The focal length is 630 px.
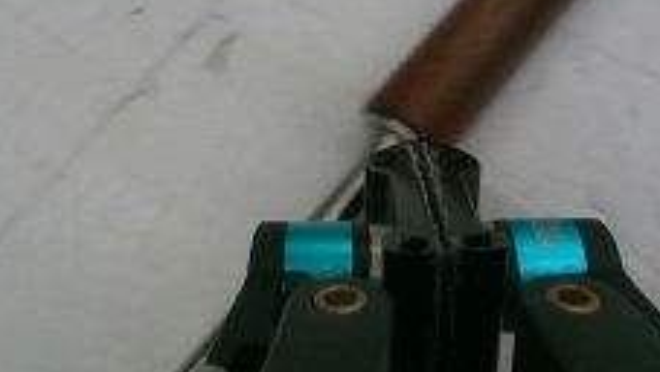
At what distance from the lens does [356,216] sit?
100 millimetres

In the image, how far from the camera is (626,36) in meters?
0.122

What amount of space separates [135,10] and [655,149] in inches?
4.45

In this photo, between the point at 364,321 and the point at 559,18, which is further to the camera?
the point at 559,18

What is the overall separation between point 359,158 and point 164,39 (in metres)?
0.054

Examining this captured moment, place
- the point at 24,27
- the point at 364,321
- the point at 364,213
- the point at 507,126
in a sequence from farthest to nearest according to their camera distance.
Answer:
the point at 24,27 → the point at 507,126 → the point at 364,213 → the point at 364,321

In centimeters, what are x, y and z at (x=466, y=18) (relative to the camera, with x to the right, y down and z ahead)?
(2.7, -3.3, 12.3)

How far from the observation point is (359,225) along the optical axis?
0.085 metres

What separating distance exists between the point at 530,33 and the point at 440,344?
73 millimetres

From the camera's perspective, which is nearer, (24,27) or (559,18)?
(559,18)

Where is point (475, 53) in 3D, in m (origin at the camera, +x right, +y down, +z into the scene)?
(0.028, -0.025, 0.120)

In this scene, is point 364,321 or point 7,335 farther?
point 7,335

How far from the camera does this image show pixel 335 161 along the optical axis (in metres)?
0.120

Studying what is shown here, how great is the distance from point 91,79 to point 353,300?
9.3 cm

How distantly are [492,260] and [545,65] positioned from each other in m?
0.063

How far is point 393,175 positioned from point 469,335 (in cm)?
2.6

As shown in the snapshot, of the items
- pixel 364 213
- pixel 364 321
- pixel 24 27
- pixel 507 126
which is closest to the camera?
pixel 364 321

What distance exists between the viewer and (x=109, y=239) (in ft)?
0.392

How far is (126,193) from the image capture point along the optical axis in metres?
0.124

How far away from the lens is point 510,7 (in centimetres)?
12.3

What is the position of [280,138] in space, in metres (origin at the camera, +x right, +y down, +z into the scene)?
(-0.010, -0.009, 0.124)

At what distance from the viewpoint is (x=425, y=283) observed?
0.073 metres

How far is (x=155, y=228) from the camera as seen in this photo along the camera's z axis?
0.119m
